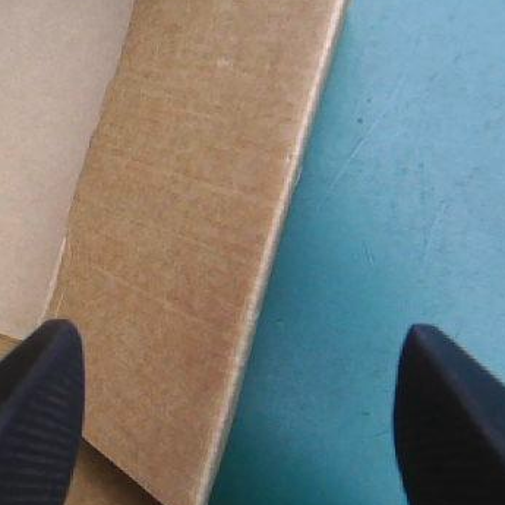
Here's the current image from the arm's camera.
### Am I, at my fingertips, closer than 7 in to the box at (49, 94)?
No

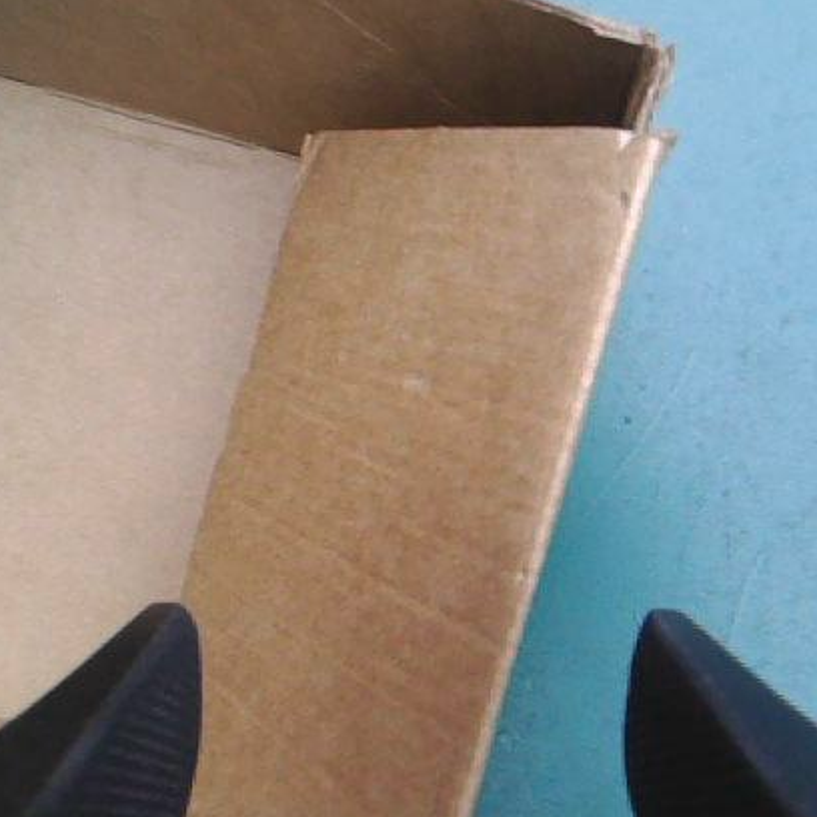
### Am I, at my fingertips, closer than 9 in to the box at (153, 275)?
Yes

